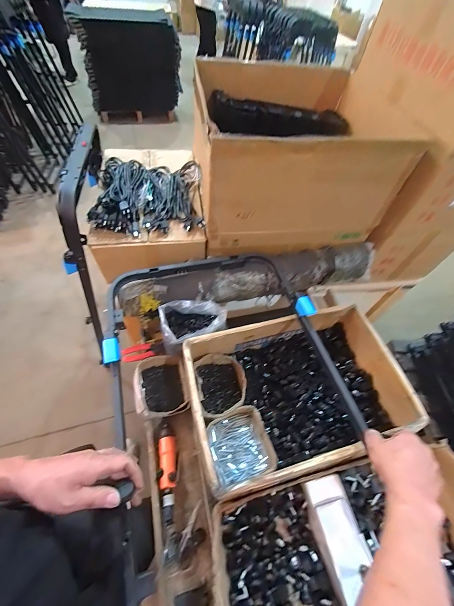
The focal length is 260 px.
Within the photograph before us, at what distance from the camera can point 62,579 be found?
33.3 centimetres

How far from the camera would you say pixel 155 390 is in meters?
0.766

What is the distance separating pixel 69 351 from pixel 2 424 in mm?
448

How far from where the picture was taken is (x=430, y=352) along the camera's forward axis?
140.9cm

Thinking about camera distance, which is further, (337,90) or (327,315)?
(337,90)

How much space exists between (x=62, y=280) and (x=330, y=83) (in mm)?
1755

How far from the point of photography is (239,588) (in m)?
0.534

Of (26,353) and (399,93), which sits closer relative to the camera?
(399,93)

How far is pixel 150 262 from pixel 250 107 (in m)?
0.589

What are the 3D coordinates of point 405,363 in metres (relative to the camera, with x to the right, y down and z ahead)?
(1.024, 0.347, 1.517)

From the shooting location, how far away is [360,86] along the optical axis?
907 millimetres

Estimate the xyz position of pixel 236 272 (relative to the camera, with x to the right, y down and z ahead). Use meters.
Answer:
(0.027, -0.091, 0.794)

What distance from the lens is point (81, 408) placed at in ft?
4.458

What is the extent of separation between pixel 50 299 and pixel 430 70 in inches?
78.41

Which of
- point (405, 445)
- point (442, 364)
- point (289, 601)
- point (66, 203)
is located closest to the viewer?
point (405, 445)

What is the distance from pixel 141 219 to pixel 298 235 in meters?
0.506

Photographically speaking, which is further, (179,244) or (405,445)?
(179,244)

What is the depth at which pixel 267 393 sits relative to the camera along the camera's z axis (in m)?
0.772

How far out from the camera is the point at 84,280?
33.16 inches

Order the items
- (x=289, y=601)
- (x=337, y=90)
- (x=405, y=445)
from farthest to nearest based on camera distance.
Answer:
(x=337, y=90)
(x=289, y=601)
(x=405, y=445)

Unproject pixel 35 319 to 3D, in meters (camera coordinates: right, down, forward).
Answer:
(-1.176, 0.100, 1.618)

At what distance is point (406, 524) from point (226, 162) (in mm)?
685

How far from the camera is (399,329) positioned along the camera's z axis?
2.151 metres
